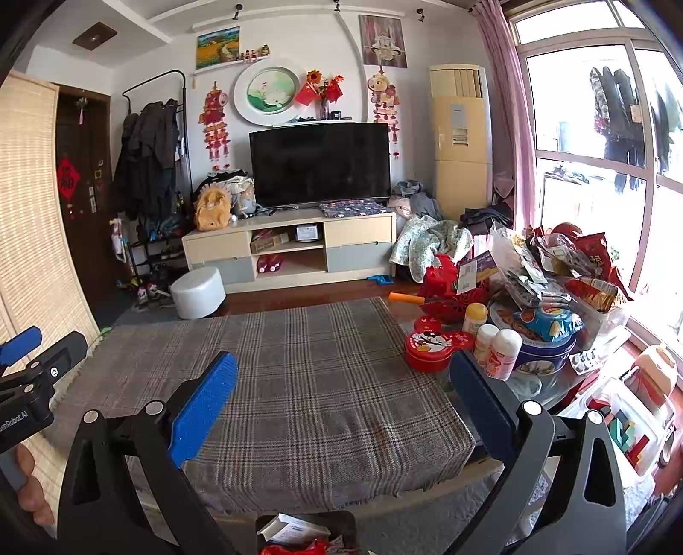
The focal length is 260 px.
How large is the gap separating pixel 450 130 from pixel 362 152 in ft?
2.324

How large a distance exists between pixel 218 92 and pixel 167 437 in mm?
2381

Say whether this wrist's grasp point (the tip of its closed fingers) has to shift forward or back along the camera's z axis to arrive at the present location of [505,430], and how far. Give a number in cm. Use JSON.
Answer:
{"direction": "back", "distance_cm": 6.9}

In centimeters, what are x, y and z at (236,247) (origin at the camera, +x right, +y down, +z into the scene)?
(-70.1, -21.7, 163.0)

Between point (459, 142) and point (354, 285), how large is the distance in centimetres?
132.7

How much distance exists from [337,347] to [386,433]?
25.4 cm

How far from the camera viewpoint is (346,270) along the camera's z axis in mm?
1806

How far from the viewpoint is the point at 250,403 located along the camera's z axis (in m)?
0.440

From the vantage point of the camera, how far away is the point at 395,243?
1.782m

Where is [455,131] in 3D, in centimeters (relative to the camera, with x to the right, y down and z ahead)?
(83.9, -110.5, 158.8)

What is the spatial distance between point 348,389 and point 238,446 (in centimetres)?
23.3

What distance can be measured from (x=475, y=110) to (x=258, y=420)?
211.7cm

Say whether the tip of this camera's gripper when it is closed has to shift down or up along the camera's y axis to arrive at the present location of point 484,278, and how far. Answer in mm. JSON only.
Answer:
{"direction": "up", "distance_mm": 41}

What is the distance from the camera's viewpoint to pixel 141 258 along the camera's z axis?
1856 millimetres

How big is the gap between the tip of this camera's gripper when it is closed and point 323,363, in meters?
0.440

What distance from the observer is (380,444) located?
1.158 feet

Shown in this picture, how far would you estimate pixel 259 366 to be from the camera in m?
0.537

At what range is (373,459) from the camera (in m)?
0.328

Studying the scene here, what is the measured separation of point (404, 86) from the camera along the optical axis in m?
1.755

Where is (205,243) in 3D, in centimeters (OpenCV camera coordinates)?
(-90.9, -24.4, 157.3)

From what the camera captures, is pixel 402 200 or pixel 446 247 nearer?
pixel 446 247

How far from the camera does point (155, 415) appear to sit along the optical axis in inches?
2.47

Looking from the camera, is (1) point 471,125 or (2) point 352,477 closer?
(2) point 352,477

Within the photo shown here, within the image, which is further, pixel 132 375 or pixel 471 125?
pixel 471 125

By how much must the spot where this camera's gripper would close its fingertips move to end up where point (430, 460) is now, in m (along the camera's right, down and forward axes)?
(0.134, 0.239, 0.185)

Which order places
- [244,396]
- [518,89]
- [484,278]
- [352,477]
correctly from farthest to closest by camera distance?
[518,89] → [484,278] → [244,396] → [352,477]

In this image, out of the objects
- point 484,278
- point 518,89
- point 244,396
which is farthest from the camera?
point 518,89
